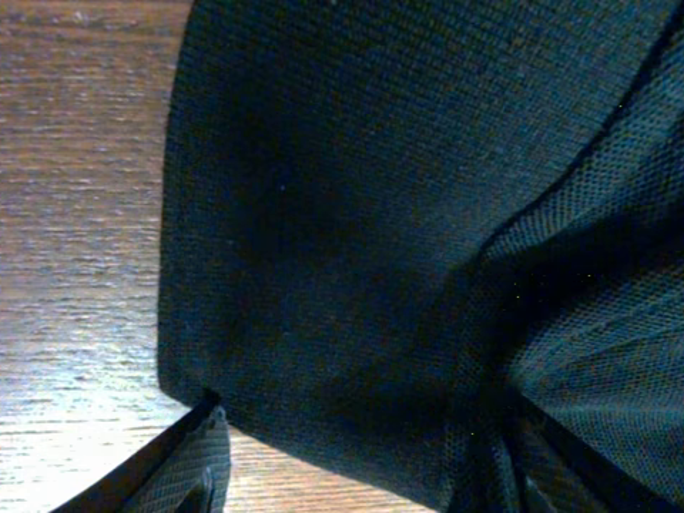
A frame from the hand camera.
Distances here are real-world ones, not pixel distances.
Input: Please determine how far apart point <341, 242> and point <13, 79> are.
Output: 6.4 centimeters
Input: how far between point <453, 181> and point <146, 415>
Output: 8.2 centimeters
Input: Depth estimate for point <307, 36>, please.
Output: 7.4 centimeters
